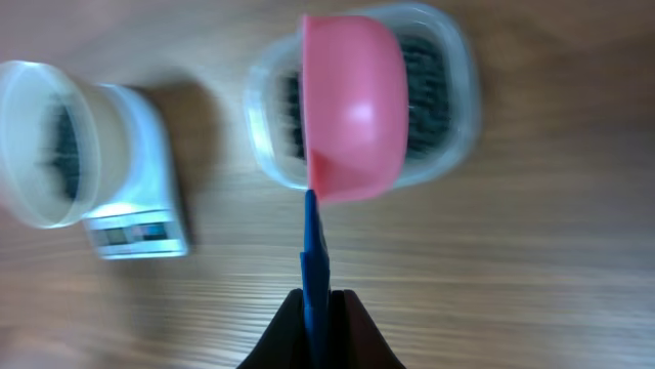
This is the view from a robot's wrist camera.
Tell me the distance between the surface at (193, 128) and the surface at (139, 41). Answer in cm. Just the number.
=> 12.7
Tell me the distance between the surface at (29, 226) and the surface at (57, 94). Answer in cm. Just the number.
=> 31.0
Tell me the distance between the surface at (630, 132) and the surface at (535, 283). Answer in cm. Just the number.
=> 13.2
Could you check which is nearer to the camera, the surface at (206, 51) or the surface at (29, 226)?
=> surface at (206, 51)
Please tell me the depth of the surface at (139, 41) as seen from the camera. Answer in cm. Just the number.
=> 39.1
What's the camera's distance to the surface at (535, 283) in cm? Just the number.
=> 27.4
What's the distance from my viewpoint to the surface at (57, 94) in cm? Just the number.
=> 37.1
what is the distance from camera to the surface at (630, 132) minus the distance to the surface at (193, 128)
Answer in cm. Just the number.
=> -14.7
